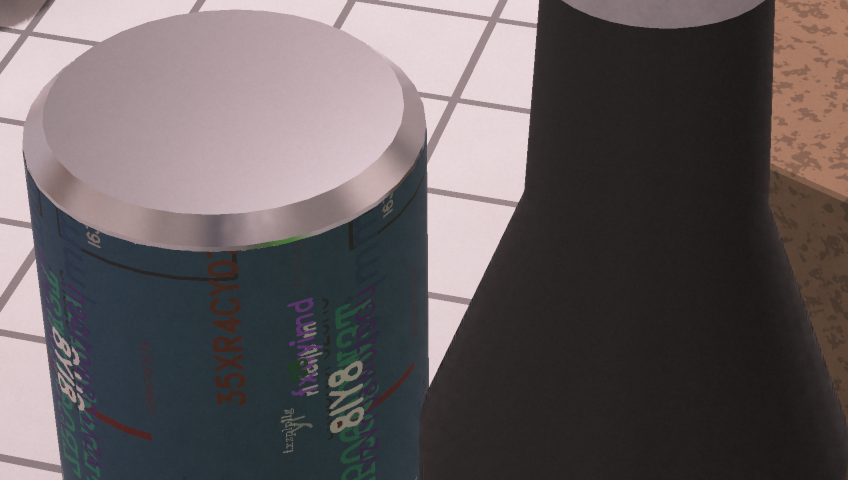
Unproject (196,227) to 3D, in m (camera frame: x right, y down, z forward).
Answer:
(-0.039, -0.002, 0.456)

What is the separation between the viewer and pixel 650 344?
1.098 ft

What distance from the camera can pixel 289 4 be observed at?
2.345 ft

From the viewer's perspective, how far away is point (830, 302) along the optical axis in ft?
1.751

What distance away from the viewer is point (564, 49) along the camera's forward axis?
1.049ft

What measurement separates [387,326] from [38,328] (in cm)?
14.6

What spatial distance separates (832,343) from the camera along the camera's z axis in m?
0.539

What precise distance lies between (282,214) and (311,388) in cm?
3.8

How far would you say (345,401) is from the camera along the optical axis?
1.593 feet

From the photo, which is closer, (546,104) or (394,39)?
(546,104)

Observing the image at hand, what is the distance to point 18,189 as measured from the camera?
2.127 feet

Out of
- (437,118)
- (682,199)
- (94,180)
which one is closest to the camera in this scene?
(682,199)

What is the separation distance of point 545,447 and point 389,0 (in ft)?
1.263

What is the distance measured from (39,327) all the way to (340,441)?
13.7 centimetres

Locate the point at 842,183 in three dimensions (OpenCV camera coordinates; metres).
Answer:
(0.083, -0.011, 0.521)

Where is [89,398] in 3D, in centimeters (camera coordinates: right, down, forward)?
(-6.2, 2.9, 49.0)

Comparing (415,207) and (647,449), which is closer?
(647,449)

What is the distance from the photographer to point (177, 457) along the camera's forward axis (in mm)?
486

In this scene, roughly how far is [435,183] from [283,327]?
0.608ft

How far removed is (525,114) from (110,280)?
22.5cm

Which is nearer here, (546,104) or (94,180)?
(546,104)

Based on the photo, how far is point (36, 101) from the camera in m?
0.488

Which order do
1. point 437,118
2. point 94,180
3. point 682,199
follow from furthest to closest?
1. point 437,118
2. point 94,180
3. point 682,199
